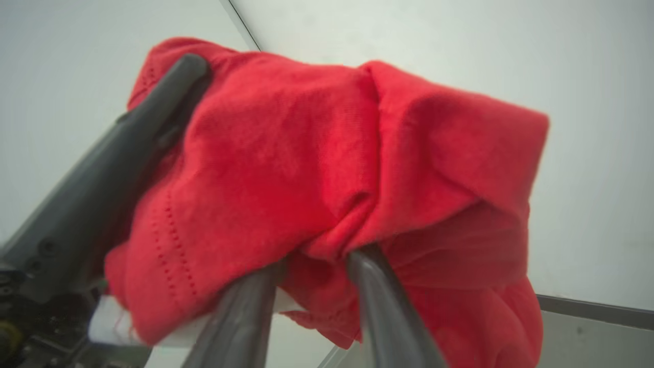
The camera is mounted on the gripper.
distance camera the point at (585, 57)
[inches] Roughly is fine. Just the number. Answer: 12
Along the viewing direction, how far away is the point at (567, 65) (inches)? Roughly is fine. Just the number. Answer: 13
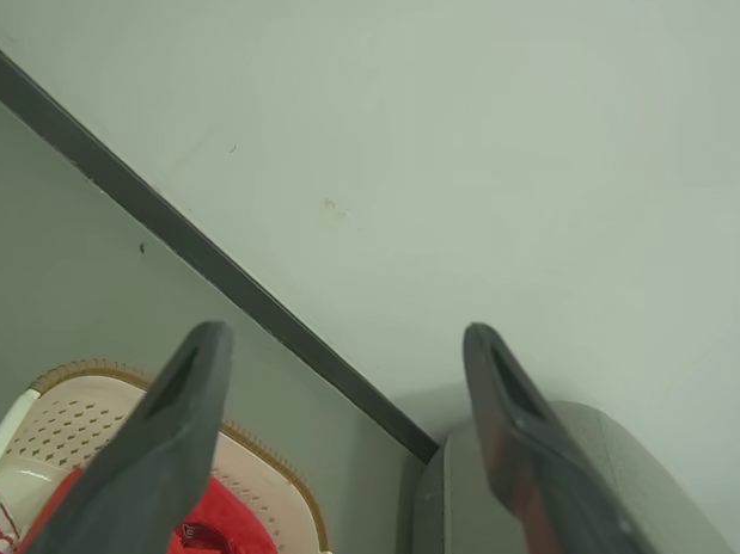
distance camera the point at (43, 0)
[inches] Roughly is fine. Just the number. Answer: 22
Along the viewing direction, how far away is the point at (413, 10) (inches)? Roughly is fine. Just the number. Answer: 22
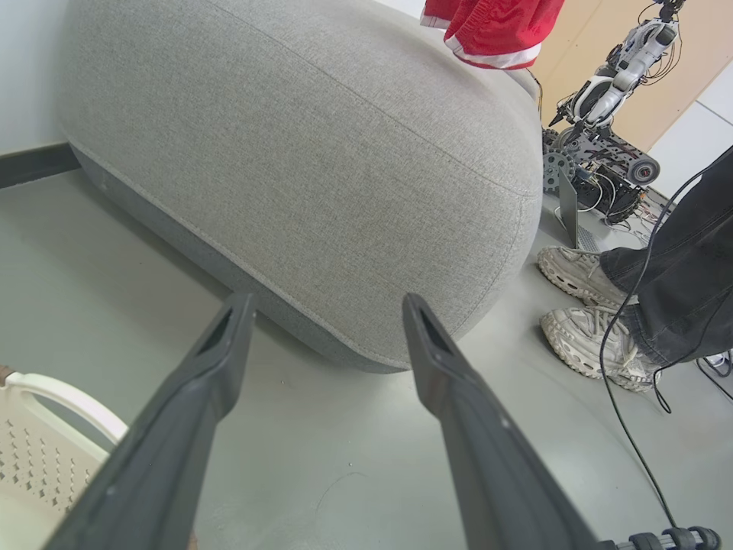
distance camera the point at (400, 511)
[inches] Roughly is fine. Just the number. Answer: 16
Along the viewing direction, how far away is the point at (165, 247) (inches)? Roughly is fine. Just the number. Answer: 19
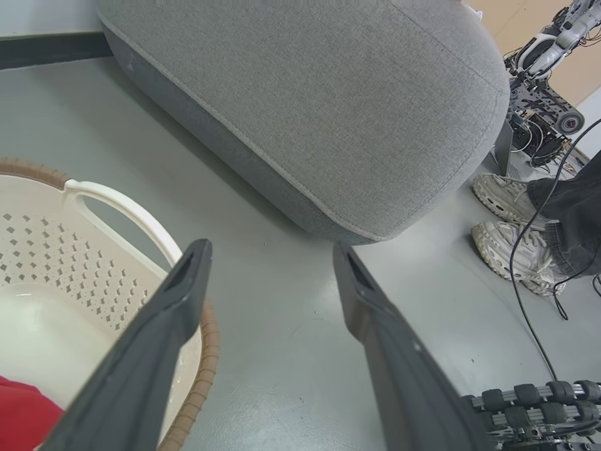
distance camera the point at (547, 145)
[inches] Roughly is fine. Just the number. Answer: 67
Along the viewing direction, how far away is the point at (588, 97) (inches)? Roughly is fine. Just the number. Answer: 106
